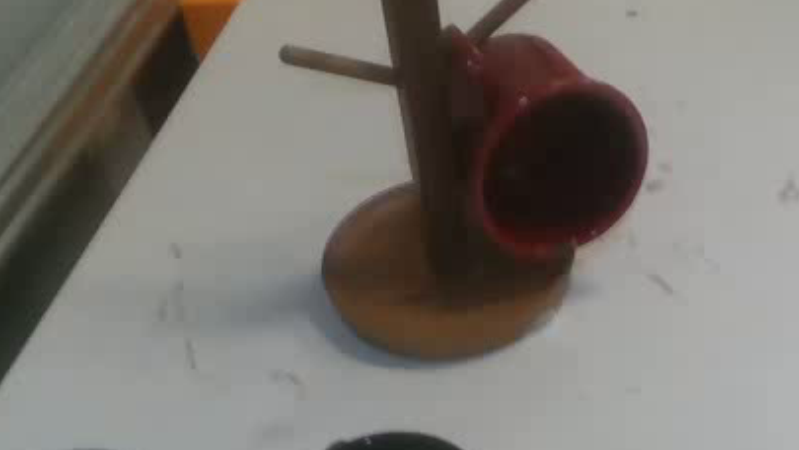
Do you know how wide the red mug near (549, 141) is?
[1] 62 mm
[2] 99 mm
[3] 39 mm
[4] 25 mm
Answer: [2] 99 mm
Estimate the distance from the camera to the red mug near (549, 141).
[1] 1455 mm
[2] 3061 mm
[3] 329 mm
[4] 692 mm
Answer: [4] 692 mm
